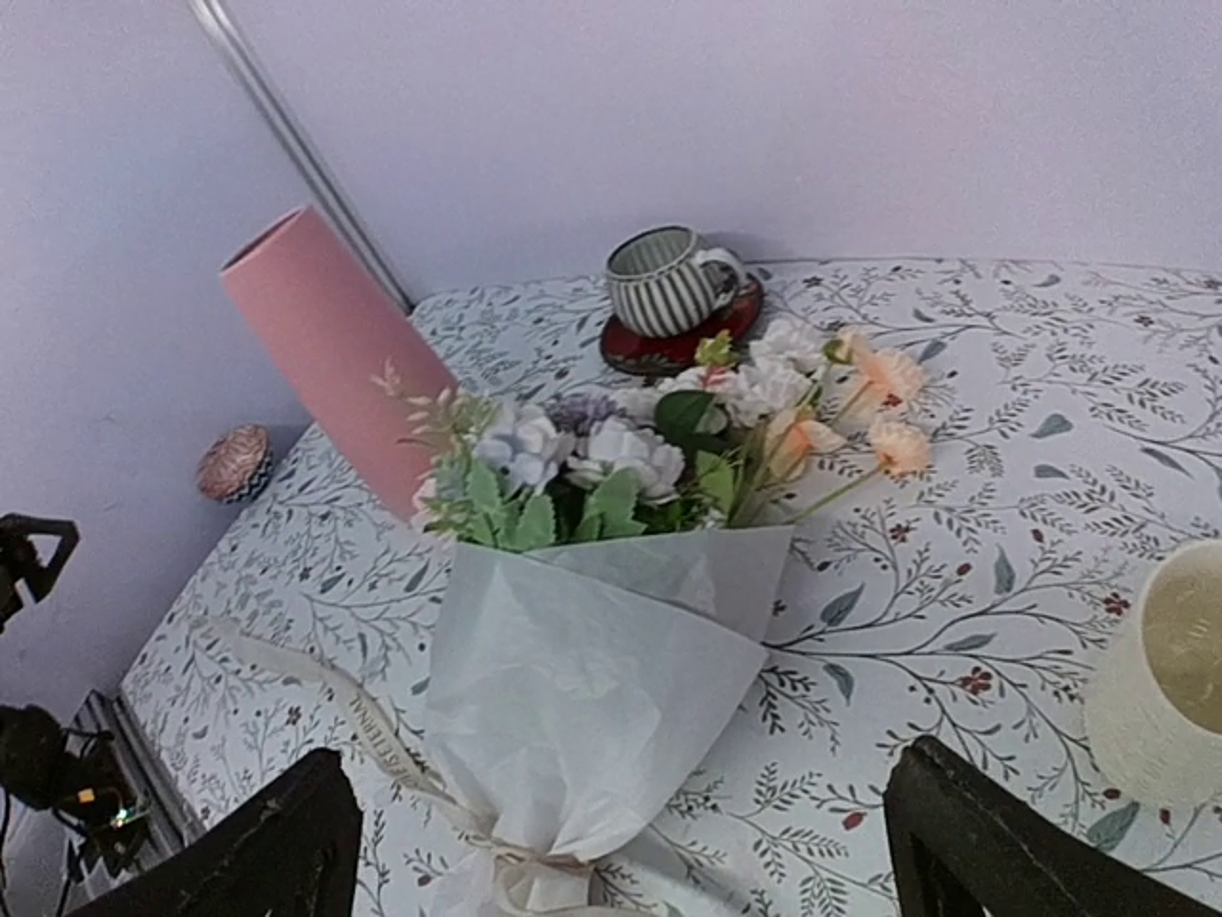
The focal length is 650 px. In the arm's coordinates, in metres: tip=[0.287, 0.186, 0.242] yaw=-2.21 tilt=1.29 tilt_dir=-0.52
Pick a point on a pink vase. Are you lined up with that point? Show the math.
Pink vase: pixel (325, 319)
Spot straight below the gripper: (822, 910)
Gap right in the picture ≈ -0.229 m
Gap up in the picture ≈ 0.340 m
Picture right, in the arm's axes = (cos(yaw), sin(yaw)) = (cos(-2.21), sin(-2.21)) = (-0.597, -0.803)
Picture up, in the arm's axes = (-sin(yaw), cos(yaw)) = (0.803, -0.597)
Move = gap right · picture right + gap up · picture up = -0.229 · (-0.597, -0.803) + 0.340 · (0.803, -0.597) = (0.410, -0.019) m
Goal = tip + move = (0.287, 0.186) + (0.410, -0.019) = (0.697, 0.167) m
Length of the move = √(0.410² + (-0.019)²) = 0.410 m
Lined up (within 0.02 m)? 0.410 ≥ 0.02, so no
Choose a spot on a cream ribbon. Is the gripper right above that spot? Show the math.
Cream ribbon: pixel (367, 717)
Spot straight below the gripper: (822, 910)
Gap right in the picture ≈ -0.290 m
Gap up in the picture ≈ 0.148 m
Picture right, in the arm's axes = (cos(yaw), sin(yaw)) = (cos(-2.21), sin(-2.21)) = (-0.597, -0.803)
Picture up, in the arm's axes = (-sin(yaw), cos(yaw)) = (0.803, -0.597)
Move = gap right · picture right + gap up · picture up = -0.290 · (-0.597, -0.803) + 0.148 · (0.803, -0.597) = (0.292, 0.145) m
Goal = tip + move = (0.287, 0.186) + (0.292, 0.145) = (0.579, 0.331) m
Length of the move = √(0.292² + 0.145²) = 0.326 m
Lined up (within 0.02 m)? 0.326 ≥ 0.02, so no
